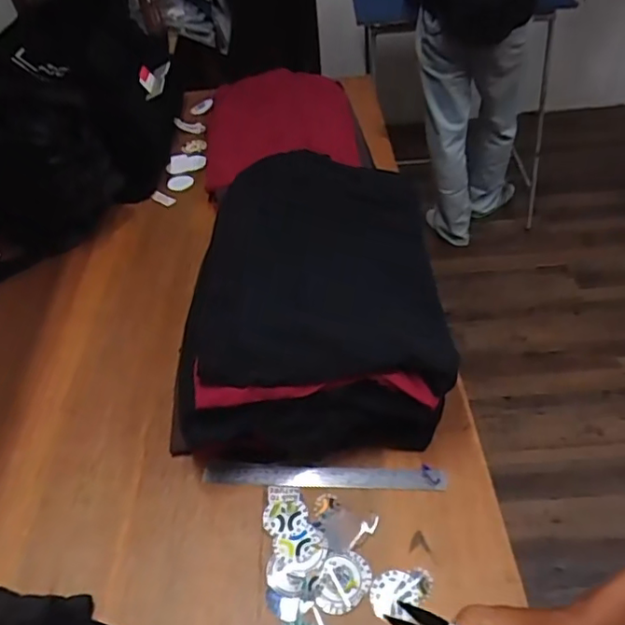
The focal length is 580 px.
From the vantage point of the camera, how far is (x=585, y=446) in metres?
1.643

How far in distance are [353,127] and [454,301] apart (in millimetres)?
849

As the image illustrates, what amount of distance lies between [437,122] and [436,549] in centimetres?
143.3

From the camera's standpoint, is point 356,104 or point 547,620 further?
point 356,104

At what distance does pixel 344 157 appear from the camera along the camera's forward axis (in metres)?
1.399

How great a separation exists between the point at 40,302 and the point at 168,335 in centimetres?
23.7

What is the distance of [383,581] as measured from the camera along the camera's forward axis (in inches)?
27.08

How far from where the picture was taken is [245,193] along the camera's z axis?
1005 mm

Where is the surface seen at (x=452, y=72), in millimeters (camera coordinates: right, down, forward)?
(416, -711, 1727)

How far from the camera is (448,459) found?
784mm

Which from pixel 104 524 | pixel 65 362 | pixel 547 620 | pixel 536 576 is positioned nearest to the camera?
pixel 547 620

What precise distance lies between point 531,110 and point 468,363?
1379 mm

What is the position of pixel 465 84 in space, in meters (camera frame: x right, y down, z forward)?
(0.471, -0.700, 1.791)

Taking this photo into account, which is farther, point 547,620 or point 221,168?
point 221,168

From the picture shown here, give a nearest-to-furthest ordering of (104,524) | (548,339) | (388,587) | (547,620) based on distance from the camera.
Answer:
(547,620) → (388,587) → (104,524) → (548,339)

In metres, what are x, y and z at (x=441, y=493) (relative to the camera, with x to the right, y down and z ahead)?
(0.168, 0.235, 0.758)

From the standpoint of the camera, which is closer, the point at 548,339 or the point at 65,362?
the point at 65,362

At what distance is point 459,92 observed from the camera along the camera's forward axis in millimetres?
1806

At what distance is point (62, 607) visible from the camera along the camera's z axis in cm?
66.5

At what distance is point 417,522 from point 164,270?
65.3 centimetres

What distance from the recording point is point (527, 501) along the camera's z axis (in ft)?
5.023

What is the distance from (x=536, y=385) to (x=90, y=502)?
4.607 ft

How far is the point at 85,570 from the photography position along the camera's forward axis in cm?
71.6
